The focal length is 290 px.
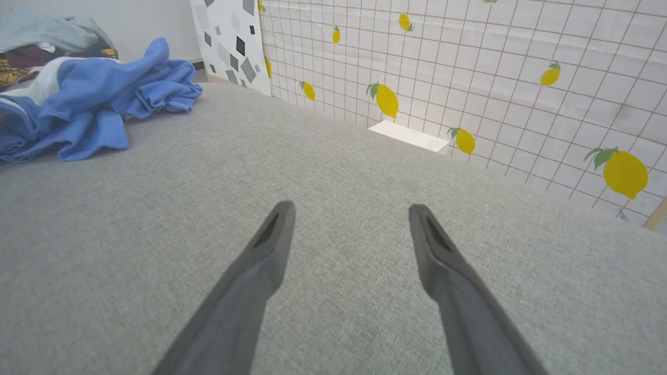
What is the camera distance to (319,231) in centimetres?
19.1

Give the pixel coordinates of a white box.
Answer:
(409,136)

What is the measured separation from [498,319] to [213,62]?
5.344ft

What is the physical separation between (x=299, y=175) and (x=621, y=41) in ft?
2.082

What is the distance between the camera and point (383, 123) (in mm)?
873

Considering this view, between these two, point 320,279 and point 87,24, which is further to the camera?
point 87,24

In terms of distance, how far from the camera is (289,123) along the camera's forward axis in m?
0.342

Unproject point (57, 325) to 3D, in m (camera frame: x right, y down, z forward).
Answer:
(-0.138, 0.069, 0.143)

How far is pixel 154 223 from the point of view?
198mm

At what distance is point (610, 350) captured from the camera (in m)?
0.128

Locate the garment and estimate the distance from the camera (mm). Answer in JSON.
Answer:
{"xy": [85, 103], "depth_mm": 276}

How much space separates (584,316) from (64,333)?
0.861 feet

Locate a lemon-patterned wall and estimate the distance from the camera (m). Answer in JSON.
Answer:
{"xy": [494, 62], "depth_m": 0.624}

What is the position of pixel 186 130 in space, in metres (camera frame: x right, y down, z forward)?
(-0.160, -0.063, 0.320)

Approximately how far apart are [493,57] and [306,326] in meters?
0.702

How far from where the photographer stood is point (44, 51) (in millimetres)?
987

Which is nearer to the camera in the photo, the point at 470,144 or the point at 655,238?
the point at 655,238

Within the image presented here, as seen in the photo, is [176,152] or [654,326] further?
[176,152]

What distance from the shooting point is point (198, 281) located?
0.529 ft

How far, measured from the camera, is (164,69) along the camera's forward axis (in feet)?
1.116
